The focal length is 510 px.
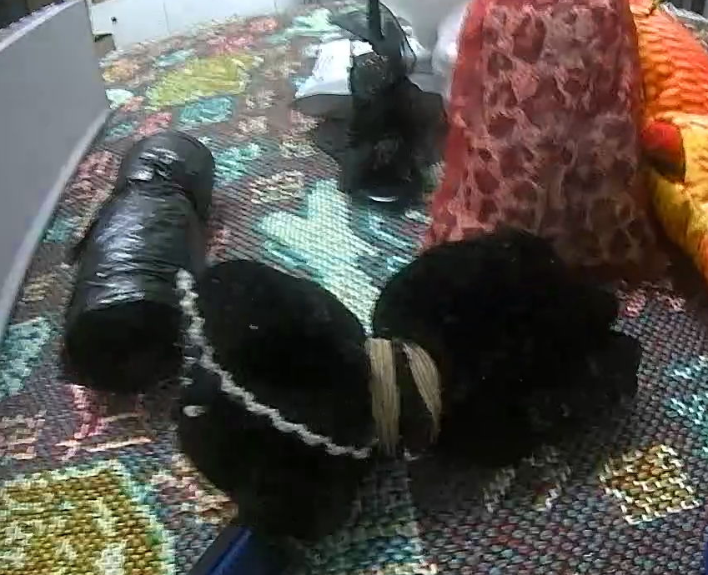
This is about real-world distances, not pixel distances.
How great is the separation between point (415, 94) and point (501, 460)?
0.15m

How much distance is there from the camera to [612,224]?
14.4 centimetres

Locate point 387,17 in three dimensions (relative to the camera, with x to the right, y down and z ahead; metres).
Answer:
(0.007, -0.114, 0.196)

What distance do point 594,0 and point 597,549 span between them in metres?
0.15

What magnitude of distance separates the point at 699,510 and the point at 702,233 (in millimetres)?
83

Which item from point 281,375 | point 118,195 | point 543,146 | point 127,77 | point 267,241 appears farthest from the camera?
point 127,77

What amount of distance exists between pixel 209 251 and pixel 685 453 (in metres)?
0.18

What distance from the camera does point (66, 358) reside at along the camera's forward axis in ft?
0.47

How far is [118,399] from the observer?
151 millimetres

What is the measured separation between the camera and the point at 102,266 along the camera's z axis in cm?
14.4

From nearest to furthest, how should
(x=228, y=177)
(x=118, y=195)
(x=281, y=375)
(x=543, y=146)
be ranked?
(x=281, y=375) < (x=543, y=146) < (x=118, y=195) < (x=228, y=177)

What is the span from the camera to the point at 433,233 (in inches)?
6.79

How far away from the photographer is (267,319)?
0.10 m

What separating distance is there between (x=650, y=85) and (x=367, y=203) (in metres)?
0.12

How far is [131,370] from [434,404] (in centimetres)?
9.8

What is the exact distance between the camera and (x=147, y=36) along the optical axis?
2465 mm

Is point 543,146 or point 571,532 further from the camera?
point 543,146

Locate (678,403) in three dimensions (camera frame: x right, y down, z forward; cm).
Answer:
(9.2, 3.1, 12.2)

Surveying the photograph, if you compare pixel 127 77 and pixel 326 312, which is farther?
pixel 127 77

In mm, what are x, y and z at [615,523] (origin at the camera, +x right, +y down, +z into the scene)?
(61, 56, 101)

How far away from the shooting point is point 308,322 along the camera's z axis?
3.92 inches

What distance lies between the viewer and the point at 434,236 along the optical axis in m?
0.17

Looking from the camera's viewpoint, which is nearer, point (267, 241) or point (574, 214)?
point (574, 214)
